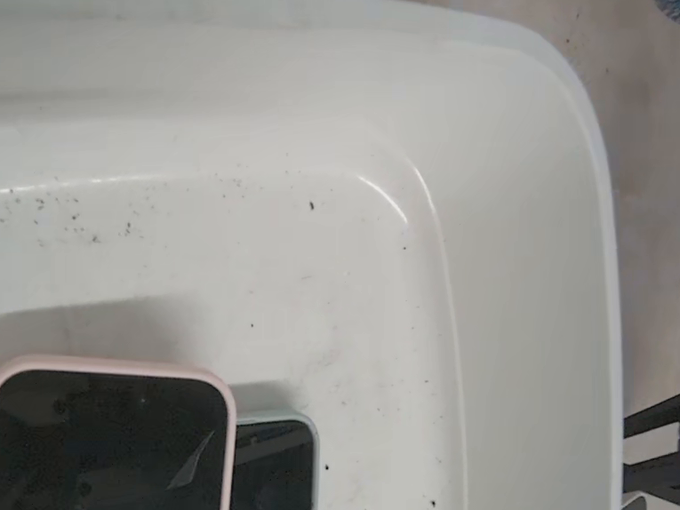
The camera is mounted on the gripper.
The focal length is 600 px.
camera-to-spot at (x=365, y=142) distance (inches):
9.8
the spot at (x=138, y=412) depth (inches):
7.3
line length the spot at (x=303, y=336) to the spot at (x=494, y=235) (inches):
3.4
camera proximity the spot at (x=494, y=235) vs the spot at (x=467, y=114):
spot at (x=467, y=114)
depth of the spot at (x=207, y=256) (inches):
8.2
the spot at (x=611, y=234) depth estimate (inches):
9.1
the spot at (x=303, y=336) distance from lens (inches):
9.3
